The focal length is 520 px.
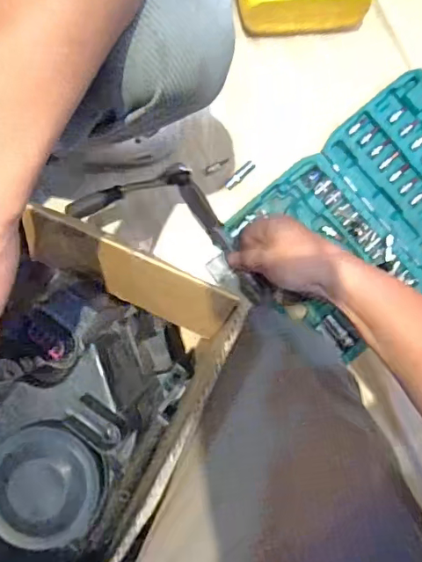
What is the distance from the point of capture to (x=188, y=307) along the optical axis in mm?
464

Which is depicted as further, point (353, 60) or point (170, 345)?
point (353, 60)

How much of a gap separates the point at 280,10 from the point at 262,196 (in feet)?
0.863

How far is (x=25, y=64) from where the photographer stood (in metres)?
0.247

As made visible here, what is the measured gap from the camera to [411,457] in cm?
71.6

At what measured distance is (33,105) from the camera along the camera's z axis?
0.829 ft

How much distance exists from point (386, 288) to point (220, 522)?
0.258 meters

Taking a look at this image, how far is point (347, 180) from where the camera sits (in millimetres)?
697

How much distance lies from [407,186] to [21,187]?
58.0cm

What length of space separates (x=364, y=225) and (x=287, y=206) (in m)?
0.108

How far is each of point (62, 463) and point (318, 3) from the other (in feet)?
2.085

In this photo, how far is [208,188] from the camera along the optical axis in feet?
2.439

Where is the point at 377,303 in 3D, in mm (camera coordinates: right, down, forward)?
(142, 19, 435)

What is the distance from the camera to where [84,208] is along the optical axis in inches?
24.28

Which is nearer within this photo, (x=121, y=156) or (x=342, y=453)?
(x=342, y=453)

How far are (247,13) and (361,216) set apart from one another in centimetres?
33.2

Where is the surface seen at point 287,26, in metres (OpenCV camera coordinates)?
(0.108, -0.363, 0.703)

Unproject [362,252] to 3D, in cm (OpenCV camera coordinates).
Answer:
(20.9, -3.9, 70.0)

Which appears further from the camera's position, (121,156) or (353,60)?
(353,60)

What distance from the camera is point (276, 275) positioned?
0.486 meters

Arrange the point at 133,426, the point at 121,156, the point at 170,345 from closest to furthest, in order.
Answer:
the point at 133,426
the point at 170,345
the point at 121,156

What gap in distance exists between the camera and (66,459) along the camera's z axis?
0.375 metres

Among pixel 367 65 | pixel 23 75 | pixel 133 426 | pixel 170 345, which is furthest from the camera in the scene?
pixel 367 65
